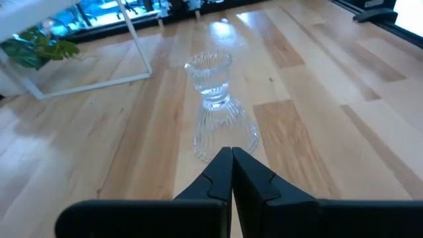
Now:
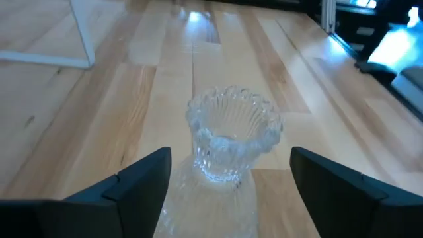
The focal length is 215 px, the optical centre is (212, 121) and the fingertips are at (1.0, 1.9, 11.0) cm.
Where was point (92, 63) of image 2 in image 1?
[151, 73]
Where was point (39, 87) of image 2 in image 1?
[122, 94]
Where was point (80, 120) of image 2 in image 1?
[148, 104]
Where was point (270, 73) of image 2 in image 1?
[273, 46]
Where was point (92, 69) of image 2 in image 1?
[150, 77]
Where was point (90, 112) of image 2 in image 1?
[152, 99]
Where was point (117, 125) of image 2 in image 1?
[169, 102]
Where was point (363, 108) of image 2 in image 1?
[355, 48]
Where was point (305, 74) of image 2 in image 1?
[303, 38]
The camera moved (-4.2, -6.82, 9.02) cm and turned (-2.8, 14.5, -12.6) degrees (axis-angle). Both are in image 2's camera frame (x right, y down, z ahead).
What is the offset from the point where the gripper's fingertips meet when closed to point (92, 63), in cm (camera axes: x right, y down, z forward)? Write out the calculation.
Same point in image 1: (151, 73)
Lens distortion: small
Without the rotation = (151, 73) rotated by (2.8, -14.5, 12.6) degrees = (101, 36)
Parallax in y = 36 - 63 = -27 px
Pixels from centre = 36 - 121 = -85 px
Depth = (focal length · move down - pixels from centre · move ahead) / parallax = (215 · (-6.82) - (-85) · 9.02) / (-27) = (-1466.3 - (-766.7)) / (-27) = -699.6 / (-27) = 25.9 cm
Right of the camera ≈ -14.6 cm
Down from the camera ≈ -7.1 cm
Offset = (right, down, depth) - fingertips = (-14.6, -7.1, 25.9) - (1.0, 1.9, 11.0) = (-15.6, -9.0, 14.9) cm
Between the fingers? no
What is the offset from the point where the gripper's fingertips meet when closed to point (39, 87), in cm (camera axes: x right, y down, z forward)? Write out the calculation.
Same point in image 1: (122, 94)
Lens distortion: small
Without the rotation = (122, 94) rotated by (2.8, -14.5, 12.6) degrees = (59, 49)
Parallax in y = 49 - 87 = -38 px
Pixels from centre = 49 - 121 = -72 px
Depth = (focal length · move down - pixels from centre · move ahead) / parallax = (215 · (-6.82) - (-72) · 9.02) / (-38) = (-1466.3 - (-649.44)) / (-38) = -816.86 / (-38) = 21.5 cm
Right of the camera ≈ -17.6 cm
Down from the camera ≈ -3.5 cm
Offset = (right, down, depth) - fingertips = (-17.6, -3.5, 21.5) - (1.0, 1.9, 11.0) = (-18.6, -5.4, 10.5) cm
Between the fingers? no
